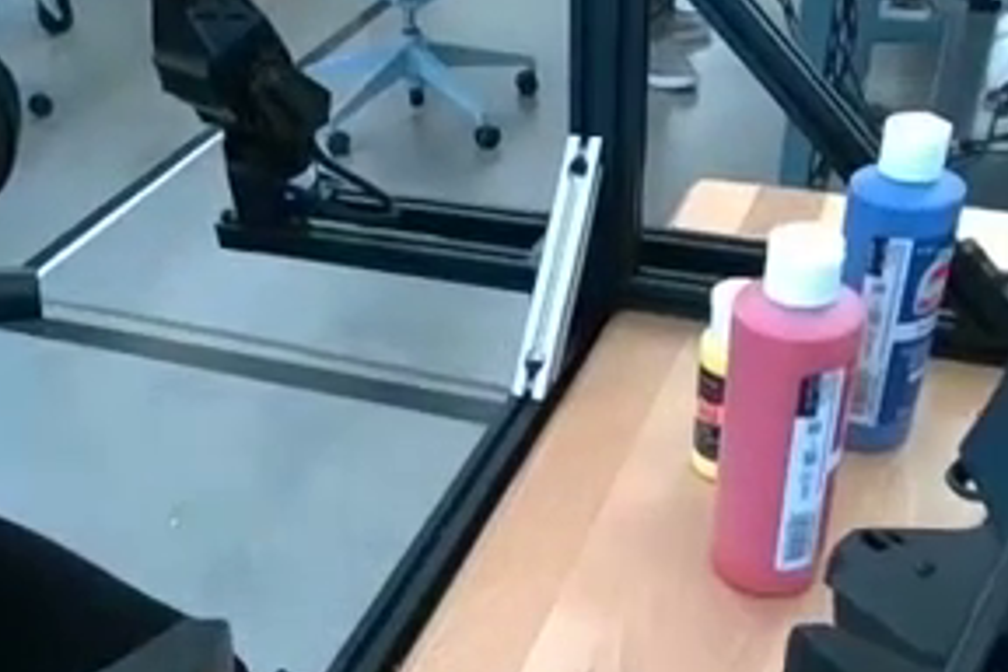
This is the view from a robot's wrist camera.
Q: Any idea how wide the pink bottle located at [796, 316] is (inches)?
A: 2 inches
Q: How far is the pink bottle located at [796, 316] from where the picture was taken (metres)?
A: 0.42 metres
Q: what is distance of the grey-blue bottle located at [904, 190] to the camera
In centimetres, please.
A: 50 centimetres
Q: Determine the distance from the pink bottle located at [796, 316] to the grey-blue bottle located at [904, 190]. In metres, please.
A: 0.12 metres
